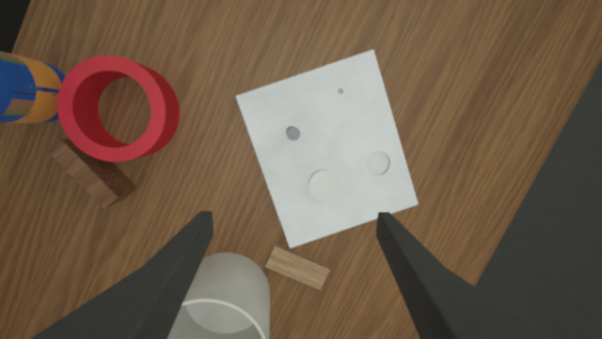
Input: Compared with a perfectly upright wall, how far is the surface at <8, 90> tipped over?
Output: ~0°
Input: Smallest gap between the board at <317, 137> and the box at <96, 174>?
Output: ~0.14 m
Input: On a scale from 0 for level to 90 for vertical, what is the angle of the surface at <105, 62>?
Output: ~0°
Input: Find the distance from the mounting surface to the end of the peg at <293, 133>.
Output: ~0.06 m
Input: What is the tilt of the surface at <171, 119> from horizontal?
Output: ~90°
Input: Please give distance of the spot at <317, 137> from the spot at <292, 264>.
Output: ~0.15 m
